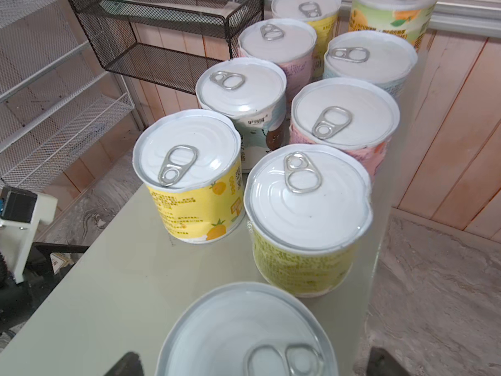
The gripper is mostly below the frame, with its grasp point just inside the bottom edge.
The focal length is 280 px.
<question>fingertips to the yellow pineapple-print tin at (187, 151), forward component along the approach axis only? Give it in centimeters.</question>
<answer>Roughly 12.7 centimeters.</answer>
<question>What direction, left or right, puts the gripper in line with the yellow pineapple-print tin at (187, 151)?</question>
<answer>It's left for the yellow pineapple-print tin at (187, 151).</answer>
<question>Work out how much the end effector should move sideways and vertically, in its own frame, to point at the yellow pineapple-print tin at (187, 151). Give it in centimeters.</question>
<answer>Move 4.0 centimeters to the left and 3.4 centimeters up.</answer>
